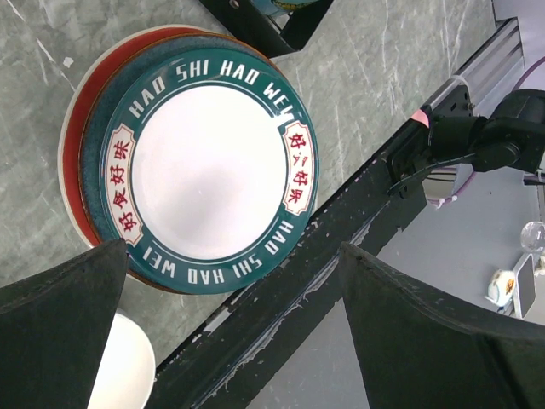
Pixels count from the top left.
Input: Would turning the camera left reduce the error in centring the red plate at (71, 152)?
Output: yes
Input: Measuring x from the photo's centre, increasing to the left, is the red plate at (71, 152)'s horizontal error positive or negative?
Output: positive
